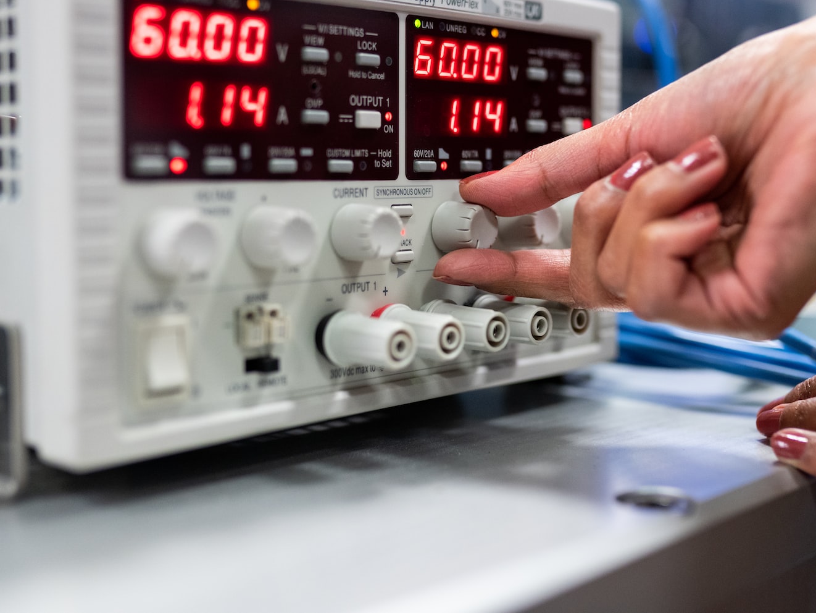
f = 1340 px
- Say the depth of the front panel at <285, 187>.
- 0.365 meters
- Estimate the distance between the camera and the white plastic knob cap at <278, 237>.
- 0.348 meters
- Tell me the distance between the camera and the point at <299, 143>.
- 0.369 meters
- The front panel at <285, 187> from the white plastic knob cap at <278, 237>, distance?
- 0.022 meters
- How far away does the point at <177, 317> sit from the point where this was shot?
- 0.340 meters
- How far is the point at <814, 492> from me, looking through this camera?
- 0.361 meters
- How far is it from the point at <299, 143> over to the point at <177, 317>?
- 0.060 meters
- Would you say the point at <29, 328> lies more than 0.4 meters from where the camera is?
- no
